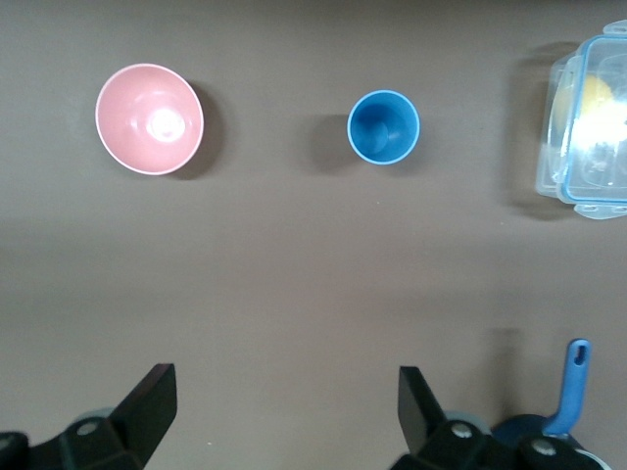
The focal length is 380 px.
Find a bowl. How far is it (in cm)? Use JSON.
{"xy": [149, 112], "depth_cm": 51.6}
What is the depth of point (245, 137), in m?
0.536
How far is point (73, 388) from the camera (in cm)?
59.5
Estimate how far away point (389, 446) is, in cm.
62.3
